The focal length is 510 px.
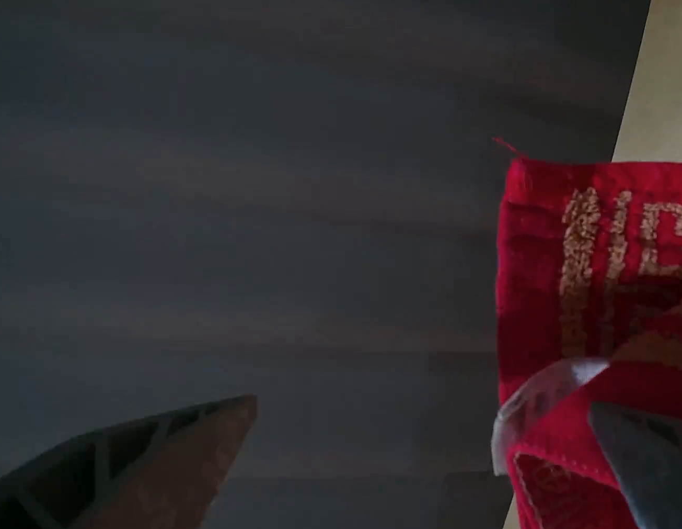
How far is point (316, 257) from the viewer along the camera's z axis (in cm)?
75.6

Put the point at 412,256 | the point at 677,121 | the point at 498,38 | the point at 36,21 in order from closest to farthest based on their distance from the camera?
the point at 677,121
the point at 36,21
the point at 498,38
the point at 412,256

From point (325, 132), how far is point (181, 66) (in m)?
0.197

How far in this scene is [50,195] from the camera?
25.89 inches

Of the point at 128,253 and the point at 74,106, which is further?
the point at 128,253

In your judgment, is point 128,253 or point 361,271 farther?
point 361,271

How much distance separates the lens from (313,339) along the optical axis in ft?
2.623

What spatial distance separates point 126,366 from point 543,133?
716 mm

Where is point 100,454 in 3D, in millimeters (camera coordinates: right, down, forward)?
(-38, 29, 79)

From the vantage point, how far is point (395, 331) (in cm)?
82.6

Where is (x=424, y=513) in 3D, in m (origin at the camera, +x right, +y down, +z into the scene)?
(0.154, 0.490, 0.965)

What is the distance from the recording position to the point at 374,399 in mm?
860

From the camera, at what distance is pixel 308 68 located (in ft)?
2.166

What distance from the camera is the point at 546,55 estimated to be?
70.7 centimetres

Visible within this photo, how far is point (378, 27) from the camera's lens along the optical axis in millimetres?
655

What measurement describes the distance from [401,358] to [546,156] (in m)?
0.407

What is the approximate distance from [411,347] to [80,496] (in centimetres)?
78.5

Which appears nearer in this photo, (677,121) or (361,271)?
(677,121)

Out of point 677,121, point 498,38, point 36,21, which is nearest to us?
point 677,121

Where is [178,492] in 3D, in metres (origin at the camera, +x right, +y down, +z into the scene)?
(-0.028, 0.038, 0.087)

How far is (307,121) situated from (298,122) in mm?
12

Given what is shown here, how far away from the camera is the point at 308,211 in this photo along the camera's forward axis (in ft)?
2.392

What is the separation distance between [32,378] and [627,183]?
818 mm
